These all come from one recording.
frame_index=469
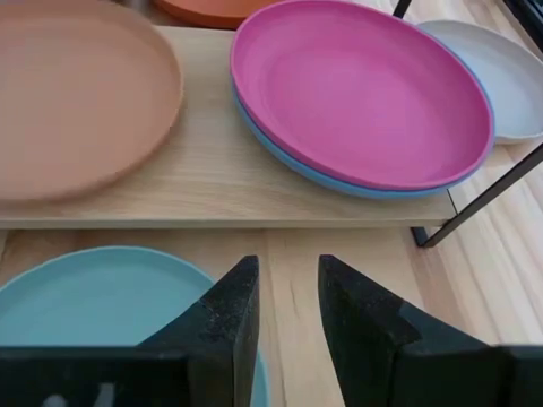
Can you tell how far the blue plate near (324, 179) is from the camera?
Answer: 0.224 m
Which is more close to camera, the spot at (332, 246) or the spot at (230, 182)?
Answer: the spot at (230, 182)
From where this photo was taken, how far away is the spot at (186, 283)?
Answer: 0.242 m
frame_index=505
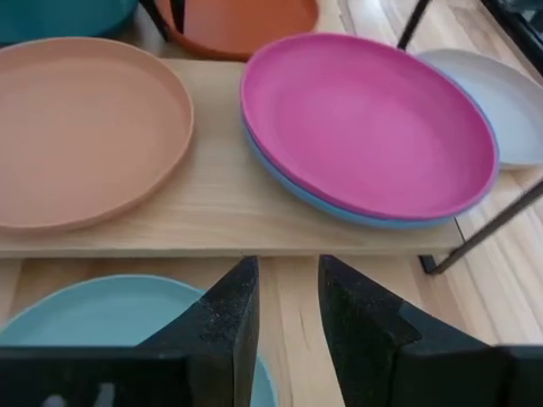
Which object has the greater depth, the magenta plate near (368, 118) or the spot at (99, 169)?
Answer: the magenta plate near (368, 118)
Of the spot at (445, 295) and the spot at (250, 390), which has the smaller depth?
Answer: the spot at (250, 390)
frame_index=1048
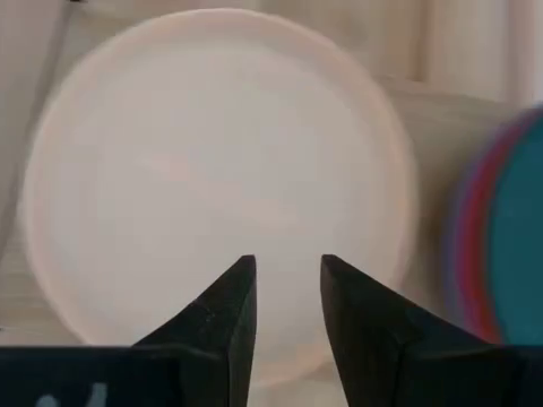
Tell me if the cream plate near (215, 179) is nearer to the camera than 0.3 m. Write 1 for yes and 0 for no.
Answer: 1
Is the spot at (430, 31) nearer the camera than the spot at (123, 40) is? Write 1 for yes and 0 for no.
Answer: 0
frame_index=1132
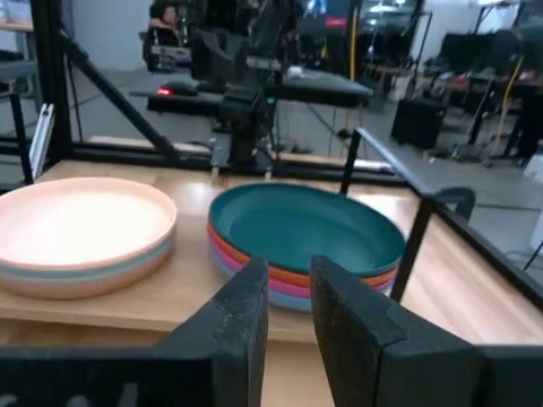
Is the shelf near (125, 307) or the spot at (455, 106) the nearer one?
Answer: the shelf near (125, 307)
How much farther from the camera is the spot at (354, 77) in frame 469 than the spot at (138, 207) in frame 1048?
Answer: 0.098 m
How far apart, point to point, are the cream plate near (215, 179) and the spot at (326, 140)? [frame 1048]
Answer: 0.068 m
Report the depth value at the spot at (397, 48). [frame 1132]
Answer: 4.608 m
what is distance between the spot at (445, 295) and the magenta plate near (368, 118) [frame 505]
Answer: 0.154 m
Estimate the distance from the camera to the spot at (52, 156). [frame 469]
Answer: 0.230 m
